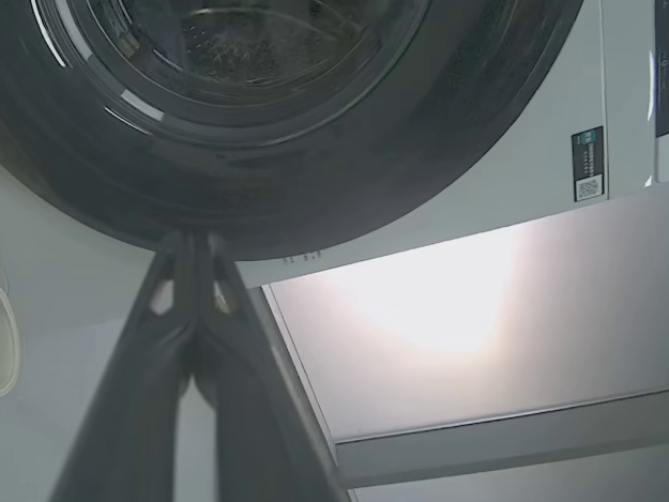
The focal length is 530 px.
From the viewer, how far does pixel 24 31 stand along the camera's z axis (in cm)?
36.0

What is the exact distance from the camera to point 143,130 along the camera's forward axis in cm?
42.8

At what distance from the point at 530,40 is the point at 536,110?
0.080 meters

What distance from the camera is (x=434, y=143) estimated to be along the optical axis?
1.413ft

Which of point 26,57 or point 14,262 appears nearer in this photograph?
point 26,57

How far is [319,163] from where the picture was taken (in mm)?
443

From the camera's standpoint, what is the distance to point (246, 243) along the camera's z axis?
46.2 centimetres

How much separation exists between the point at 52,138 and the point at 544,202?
0.431 meters

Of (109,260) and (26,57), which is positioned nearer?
(26,57)

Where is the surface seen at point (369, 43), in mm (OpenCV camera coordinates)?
(29, -164, 417)

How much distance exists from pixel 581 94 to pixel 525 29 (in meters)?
0.092

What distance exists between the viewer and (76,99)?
0.403m

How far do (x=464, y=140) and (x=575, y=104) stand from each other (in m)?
0.099

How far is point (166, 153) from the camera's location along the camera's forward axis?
1.413ft

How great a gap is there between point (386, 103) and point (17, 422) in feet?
2.162

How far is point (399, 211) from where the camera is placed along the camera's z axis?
0.454 meters

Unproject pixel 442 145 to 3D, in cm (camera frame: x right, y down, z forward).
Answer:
(8.1, -8.3, 42.9)

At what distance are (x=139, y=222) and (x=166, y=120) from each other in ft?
0.312

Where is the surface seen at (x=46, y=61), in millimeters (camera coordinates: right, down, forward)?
(-233, -155, 380)

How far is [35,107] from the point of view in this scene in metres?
0.385
